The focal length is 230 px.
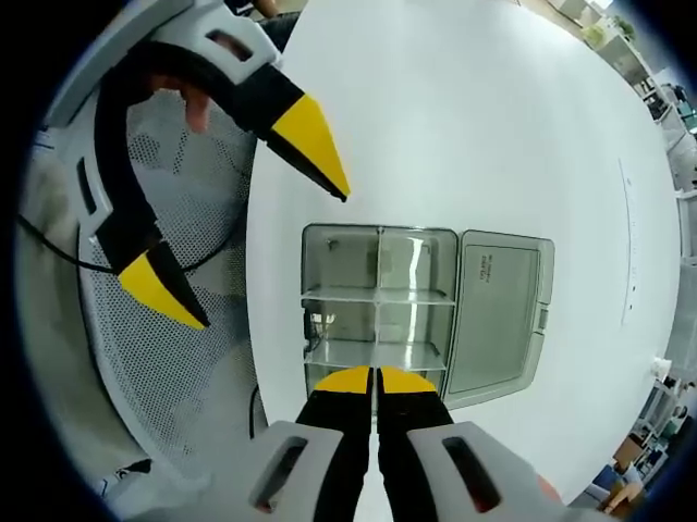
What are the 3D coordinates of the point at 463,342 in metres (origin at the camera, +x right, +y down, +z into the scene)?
(0.086, 0.068, 0.180)

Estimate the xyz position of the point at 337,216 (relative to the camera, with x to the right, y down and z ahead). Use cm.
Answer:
(-2.6, -4.4, 20.9)

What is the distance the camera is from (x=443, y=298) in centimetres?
17.2

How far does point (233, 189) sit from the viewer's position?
21.9 cm

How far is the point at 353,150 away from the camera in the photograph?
0.206m

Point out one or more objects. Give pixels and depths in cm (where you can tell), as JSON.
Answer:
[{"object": "fixture", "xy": [338, 277], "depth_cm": 21.1}, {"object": "clear divider", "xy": [377, 315]}]

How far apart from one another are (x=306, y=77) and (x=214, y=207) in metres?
0.189

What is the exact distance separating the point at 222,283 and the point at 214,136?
16.6 cm

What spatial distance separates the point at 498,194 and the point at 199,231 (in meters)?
0.314

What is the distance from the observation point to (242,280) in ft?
0.795

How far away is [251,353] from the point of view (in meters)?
0.252

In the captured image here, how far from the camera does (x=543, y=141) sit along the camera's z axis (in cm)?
19.2

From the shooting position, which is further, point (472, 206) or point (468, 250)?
point (472, 206)

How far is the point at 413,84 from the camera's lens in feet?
0.650

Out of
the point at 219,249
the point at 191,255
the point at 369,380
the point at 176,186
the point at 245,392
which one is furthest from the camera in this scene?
the point at 245,392

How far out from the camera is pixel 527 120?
0.628 feet

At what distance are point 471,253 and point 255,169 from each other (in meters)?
0.228

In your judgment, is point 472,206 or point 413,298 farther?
point 472,206
